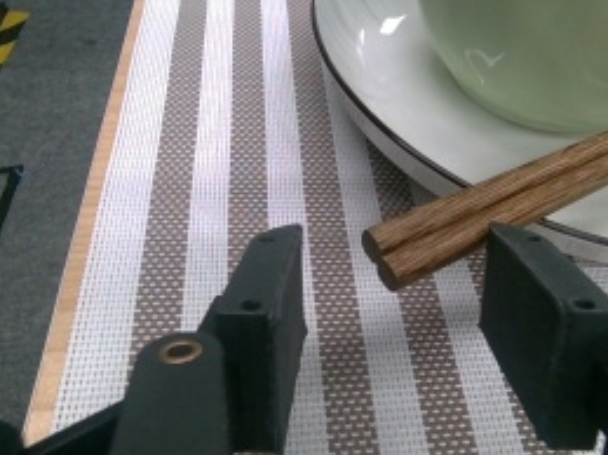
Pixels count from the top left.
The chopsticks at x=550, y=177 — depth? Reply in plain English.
From where the picture was taken, the chopsticks at x=550, y=177 is about 10.4 centimeters away.
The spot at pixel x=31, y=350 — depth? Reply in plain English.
From where the picture was taken, the spot at pixel x=31, y=350 is about 78.2 centimeters away.
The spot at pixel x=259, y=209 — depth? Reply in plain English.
From where the picture was taken, the spot at pixel x=259, y=209 is about 15.4 centimeters away.
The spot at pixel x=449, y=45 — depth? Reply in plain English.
From where the picture was taken, the spot at pixel x=449, y=45 is about 15.3 centimeters away.
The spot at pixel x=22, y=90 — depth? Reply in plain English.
From where the picture was taken, the spot at pixel x=22, y=90 is about 114.6 centimeters away.
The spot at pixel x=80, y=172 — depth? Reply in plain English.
From where the picture was taken, the spot at pixel x=80, y=172 is about 100.9 centimeters away.
